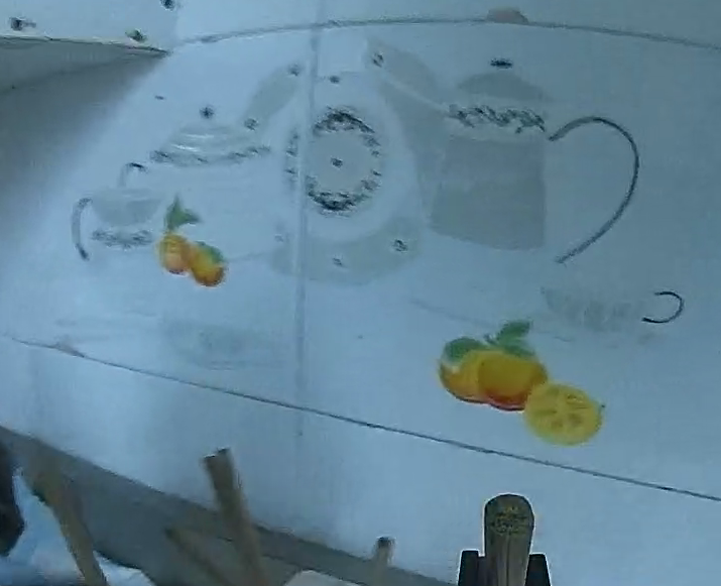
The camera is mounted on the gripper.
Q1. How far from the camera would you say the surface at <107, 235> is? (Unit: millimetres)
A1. 473 millimetres from the camera.

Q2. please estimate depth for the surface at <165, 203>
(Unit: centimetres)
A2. 43.8 centimetres from the camera.

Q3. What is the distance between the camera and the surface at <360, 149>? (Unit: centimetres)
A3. The surface at <360, 149> sits about 36.3 centimetres away.

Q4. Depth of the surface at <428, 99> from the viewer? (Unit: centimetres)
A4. Its depth is about 33.9 centimetres.

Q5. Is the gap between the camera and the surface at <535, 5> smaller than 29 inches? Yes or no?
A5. Yes.

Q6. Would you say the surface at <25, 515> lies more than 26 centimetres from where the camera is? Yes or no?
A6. Yes.

